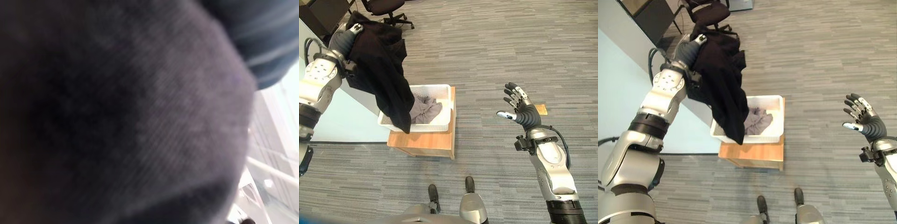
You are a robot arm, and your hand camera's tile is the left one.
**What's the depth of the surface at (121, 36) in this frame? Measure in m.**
Approximately 0.059 m.

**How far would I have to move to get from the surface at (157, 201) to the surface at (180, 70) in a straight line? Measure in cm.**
approx 5.7 cm

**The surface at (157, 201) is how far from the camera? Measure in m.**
It's 0.061 m away.

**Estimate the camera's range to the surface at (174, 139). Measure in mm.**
I'd estimate 63 mm.

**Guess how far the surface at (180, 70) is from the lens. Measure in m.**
Depth: 0.065 m.

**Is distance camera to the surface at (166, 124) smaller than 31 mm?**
no

